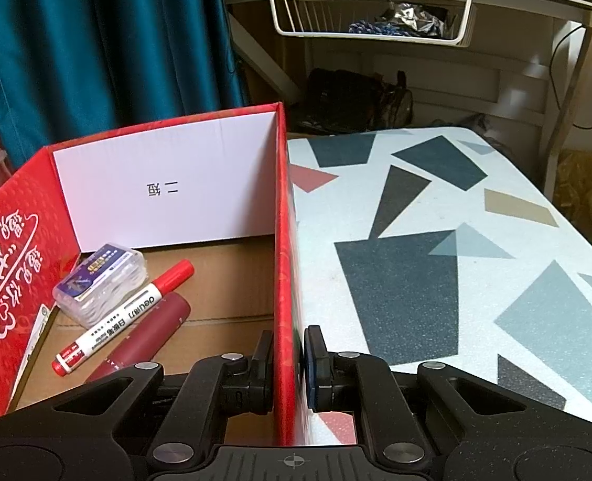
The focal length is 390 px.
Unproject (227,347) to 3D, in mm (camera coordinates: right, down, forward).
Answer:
(-49, 77, 271)

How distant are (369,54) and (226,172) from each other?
3.171 feet

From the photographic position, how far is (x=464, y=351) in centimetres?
25.6

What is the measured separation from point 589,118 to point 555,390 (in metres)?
1.02

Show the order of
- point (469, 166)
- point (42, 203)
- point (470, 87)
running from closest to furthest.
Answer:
1. point (42, 203)
2. point (469, 166)
3. point (470, 87)

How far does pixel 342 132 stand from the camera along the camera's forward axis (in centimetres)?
93.1

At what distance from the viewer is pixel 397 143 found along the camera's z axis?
54.9cm

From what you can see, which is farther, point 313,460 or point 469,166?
point 469,166

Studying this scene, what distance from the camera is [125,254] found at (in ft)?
1.06

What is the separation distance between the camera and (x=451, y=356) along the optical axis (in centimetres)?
25.5

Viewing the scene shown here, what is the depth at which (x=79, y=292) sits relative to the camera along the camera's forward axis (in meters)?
0.29

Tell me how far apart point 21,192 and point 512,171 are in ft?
1.84

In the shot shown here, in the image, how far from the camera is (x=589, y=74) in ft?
1.60

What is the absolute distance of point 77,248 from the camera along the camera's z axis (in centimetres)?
36.0

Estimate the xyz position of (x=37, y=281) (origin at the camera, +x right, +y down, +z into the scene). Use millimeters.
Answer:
(-221, 34, 282)

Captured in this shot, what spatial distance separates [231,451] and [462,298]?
0.926 feet

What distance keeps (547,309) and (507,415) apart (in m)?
0.27

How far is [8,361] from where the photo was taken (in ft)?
0.73

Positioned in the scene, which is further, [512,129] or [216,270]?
[512,129]

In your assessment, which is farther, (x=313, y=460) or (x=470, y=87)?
(x=470, y=87)

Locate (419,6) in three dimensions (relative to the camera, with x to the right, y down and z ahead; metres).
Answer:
(0.219, -0.414, 0.579)

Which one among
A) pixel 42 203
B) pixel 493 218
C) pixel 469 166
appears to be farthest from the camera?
pixel 469 166

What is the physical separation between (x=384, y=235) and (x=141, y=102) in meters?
0.46
